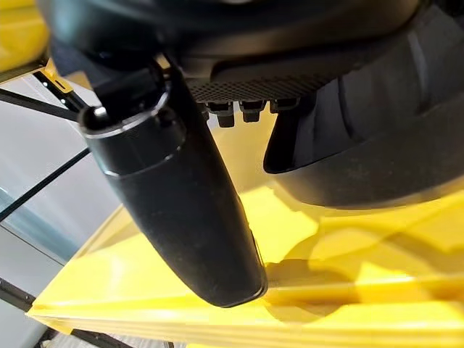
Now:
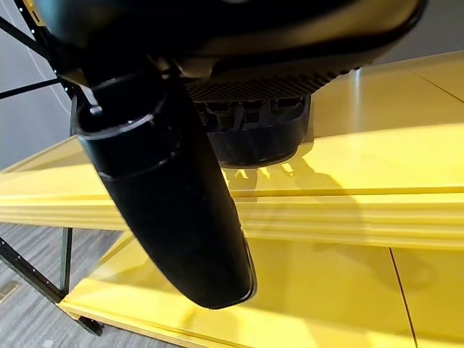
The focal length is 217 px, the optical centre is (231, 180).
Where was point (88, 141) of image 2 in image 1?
on the gripper
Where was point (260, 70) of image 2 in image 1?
on the gripper
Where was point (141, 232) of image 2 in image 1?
on the gripper
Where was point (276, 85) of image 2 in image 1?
on the gripper
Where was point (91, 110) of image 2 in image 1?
on the gripper
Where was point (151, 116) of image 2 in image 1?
on the gripper
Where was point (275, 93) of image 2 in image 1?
on the gripper
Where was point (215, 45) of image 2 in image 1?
on the gripper
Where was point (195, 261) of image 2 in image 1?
on the gripper
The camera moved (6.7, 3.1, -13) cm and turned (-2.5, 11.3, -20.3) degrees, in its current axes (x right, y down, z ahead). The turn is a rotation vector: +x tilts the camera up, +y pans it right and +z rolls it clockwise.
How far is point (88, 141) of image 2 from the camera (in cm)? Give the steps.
Same point in image 1: it moves with the camera, so can't triangulate
Depth by eye ≈ 5.5 cm
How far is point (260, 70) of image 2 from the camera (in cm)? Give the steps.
Same point in image 1: it moves with the camera, so can't triangulate
Depth by eye ≈ 6.0 cm
